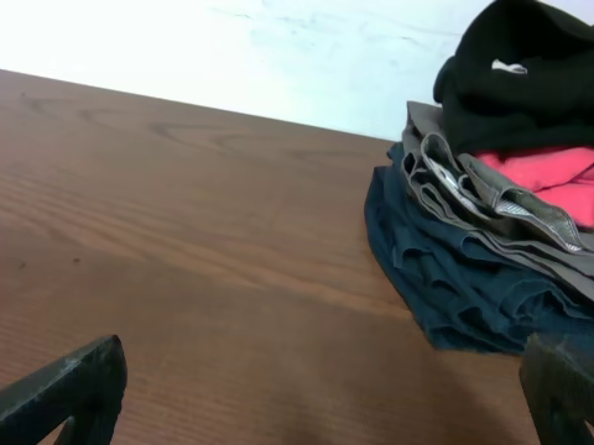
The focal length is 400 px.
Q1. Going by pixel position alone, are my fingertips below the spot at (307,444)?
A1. No

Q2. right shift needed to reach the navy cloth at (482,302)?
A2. Yes

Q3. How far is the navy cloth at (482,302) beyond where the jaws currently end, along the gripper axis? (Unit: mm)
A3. 164 mm

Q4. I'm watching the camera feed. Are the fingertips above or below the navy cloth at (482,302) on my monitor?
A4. Below

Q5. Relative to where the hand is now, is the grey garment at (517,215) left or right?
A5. Right

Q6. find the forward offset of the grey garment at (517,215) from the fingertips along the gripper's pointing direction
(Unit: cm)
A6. 17.3 cm

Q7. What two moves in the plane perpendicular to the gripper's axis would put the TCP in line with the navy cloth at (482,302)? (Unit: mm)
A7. Right 114 mm / down 100 mm

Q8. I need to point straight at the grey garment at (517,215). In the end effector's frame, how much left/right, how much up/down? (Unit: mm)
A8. Right 130 mm / down 37 mm

